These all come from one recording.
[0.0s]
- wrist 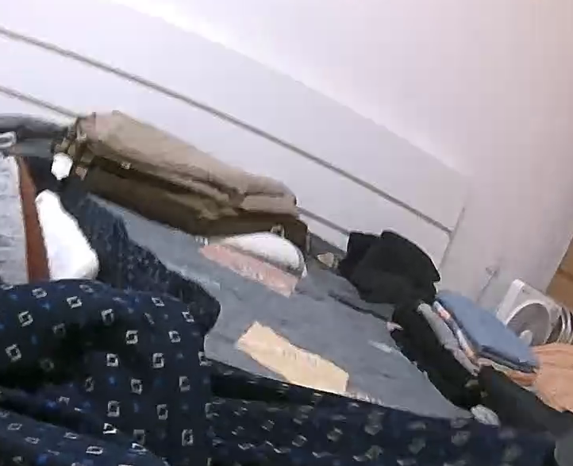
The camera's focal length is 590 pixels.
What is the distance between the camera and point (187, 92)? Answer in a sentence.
Point (187, 92) is at a depth of 171 cm.
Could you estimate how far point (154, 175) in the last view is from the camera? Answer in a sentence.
Along the camera's viewing axis, point (154, 175) in the last view is 140 cm out.
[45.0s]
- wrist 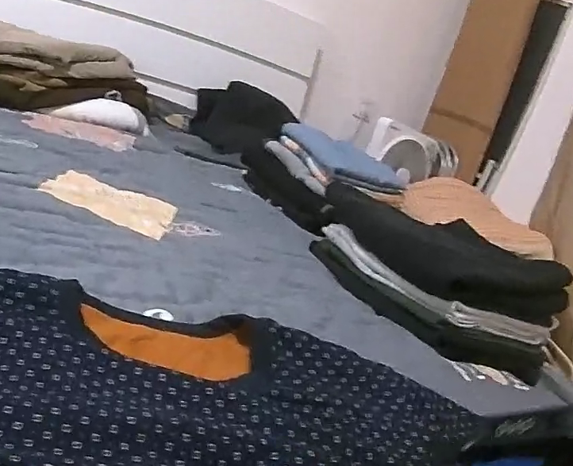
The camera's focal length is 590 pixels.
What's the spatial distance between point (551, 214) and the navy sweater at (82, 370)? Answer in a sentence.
Point (551, 214) and the navy sweater at (82, 370) sit about 170 cm from each other.
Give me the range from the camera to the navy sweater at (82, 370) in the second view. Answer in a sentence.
From where the picture was taken, the navy sweater at (82, 370) in the second view is about 37 cm away.
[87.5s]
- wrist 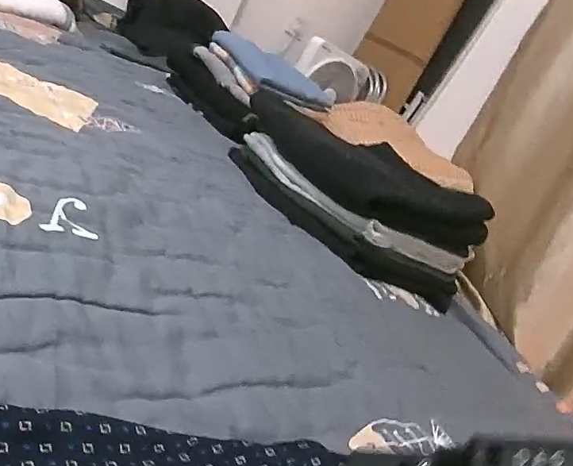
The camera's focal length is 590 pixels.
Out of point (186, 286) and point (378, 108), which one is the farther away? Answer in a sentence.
Between point (378, 108) and point (186, 286), the one that lies farther from the camera is point (378, 108).
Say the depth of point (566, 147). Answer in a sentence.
Point (566, 147) is at a depth of 155 cm.
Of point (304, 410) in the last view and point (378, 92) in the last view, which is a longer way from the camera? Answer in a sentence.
Depth comparison of point (304, 410) in the last view and point (378, 92) in the last view: the farther is point (378, 92) in the last view.
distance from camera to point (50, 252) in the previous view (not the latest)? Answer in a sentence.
The depth of point (50, 252) in the previous view (not the latest) is 57 cm.
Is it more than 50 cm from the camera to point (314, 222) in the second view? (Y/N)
Y.
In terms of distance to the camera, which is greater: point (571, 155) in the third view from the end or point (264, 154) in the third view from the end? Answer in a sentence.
Given point (571, 155) in the third view from the end and point (264, 154) in the third view from the end, the farther one from the lens is point (571, 155) in the third view from the end.
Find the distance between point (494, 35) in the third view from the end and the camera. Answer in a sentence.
The camera sees point (494, 35) in the third view from the end at a depth of 196 cm.
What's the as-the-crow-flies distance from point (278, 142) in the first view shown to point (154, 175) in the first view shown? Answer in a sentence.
A straight line from point (278, 142) in the first view shown to point (154, 175) in the first view shown would be 52 cm long.
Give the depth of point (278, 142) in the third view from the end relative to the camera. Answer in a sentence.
The depth at point (278, 142) in the third view from the end is 181 cm.
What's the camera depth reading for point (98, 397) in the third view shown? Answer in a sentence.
From where the picture was taken, point (98, 397) in the third view shown is about 31 cm away.
